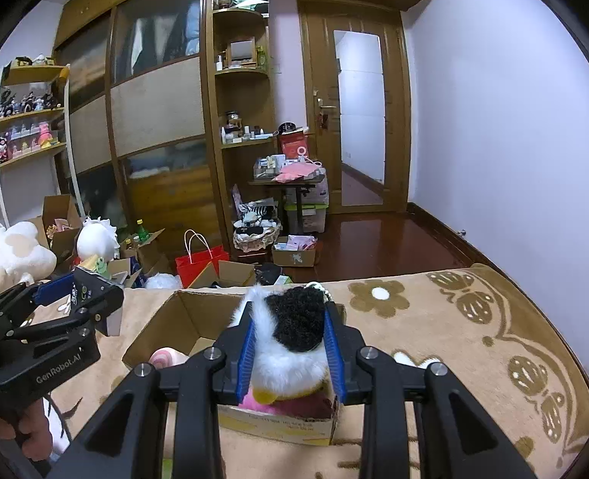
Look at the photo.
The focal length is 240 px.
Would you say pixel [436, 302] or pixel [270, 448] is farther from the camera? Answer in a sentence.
Pixel [436, 302], it's more distant.
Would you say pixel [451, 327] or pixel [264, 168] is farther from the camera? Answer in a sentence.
Pixel [264, 168], it's more distant.
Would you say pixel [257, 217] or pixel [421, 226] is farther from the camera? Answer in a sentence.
Pixel [421, 226], it's more distant.
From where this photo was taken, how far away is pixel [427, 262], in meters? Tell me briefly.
Approximately 1.36 m.
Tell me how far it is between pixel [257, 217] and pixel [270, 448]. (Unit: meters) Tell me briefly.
Approximately 1.22 m.
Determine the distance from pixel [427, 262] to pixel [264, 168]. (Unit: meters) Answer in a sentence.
I'd say 1.17 m.
